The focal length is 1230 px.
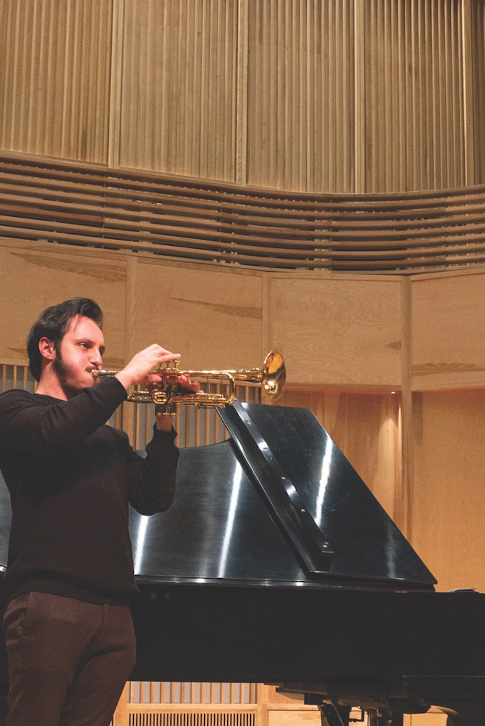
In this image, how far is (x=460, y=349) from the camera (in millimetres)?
7897

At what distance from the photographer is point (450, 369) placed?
790cm

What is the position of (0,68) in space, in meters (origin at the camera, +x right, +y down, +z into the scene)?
(-1.55, -1.87, 7.89)

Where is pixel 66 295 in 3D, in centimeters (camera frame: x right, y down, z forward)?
(-106, -41, 742)

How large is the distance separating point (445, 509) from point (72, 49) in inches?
151

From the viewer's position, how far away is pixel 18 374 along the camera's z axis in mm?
7352

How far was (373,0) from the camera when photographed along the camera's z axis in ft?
29.2

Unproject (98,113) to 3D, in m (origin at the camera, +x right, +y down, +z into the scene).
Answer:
(-0.94, -1.62, 8.07)

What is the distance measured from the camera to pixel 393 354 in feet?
26.2

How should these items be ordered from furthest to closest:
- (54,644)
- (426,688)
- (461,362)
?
(461,362) → (426,688) → (54,644)

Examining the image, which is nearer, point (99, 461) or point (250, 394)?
point (99, 461)

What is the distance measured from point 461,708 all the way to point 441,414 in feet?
15.0

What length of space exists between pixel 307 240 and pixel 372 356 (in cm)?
91

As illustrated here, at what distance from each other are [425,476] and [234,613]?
4779 mm

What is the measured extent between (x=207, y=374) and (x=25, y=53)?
5.22 meters

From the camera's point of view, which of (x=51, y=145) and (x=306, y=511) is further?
(x=51, y=145)

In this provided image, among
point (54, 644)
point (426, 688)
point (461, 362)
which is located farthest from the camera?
point (461, 362)

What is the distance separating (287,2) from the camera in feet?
28.5

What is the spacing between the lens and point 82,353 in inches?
110

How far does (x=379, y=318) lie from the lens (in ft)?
26.3

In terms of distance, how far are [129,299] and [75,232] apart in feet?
1.79

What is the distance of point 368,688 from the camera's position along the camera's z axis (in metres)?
3.59

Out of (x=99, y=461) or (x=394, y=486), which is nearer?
(x=99, y=461)
